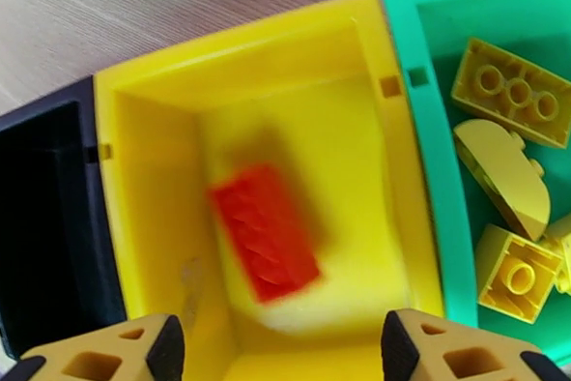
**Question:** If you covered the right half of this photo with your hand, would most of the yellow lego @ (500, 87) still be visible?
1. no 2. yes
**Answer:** 1. no

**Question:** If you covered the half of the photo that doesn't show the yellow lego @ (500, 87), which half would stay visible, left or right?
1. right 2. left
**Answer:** 1. right

